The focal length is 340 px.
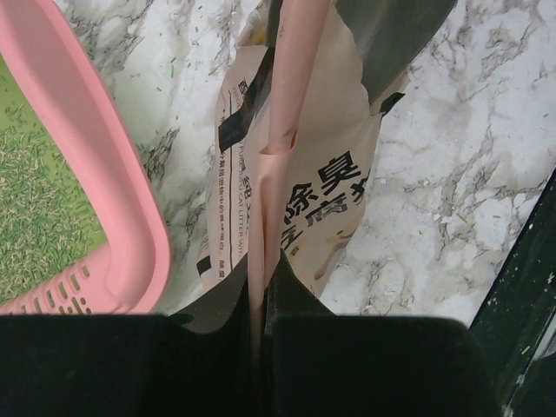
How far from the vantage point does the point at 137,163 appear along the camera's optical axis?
292mm

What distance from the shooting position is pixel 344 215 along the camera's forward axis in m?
0.218

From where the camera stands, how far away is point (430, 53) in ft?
1.255

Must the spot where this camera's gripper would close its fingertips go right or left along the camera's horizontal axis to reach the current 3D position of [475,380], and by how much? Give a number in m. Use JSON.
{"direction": "right", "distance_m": 0.024}

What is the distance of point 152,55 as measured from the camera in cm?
39.2

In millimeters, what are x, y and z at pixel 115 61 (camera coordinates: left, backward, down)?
(192, -393, -177)

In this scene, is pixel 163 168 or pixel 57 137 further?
pixel 163 168

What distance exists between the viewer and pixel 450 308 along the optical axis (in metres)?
0.351

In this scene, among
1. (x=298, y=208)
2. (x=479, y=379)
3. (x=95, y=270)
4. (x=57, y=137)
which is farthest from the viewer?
(x=95, y=270)

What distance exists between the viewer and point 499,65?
1.241 ft

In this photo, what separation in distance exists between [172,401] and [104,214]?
25.9 centimetres

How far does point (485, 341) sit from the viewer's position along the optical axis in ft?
1.134

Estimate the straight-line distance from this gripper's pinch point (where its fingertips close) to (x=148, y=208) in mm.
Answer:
175

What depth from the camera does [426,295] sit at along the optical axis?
353mm

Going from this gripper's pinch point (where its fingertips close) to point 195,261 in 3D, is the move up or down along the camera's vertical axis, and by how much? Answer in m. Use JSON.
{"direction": "down", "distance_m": 0.034}

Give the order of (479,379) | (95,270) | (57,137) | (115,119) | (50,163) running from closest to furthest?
(479,379) → (57,137) → (95,270) → (115,119) → (50,163)

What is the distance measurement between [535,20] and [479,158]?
0.578 ft

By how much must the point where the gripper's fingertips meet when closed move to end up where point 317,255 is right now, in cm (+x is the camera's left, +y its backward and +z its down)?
(-3.3, -9.4, 1.2)

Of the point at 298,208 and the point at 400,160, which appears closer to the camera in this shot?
the point at 298,208

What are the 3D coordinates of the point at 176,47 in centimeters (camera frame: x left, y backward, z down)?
(12.1, -39.2, -19.2)

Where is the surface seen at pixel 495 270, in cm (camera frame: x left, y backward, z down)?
(-22.4, -35.3, 6.0)

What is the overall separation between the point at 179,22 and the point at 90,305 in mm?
325

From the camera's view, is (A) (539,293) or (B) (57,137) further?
(A) (539,293)

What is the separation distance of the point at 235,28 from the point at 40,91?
0.758 ft

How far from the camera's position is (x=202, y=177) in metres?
0.374

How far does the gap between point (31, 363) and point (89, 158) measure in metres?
0.265

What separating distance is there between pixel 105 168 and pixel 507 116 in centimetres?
40.8
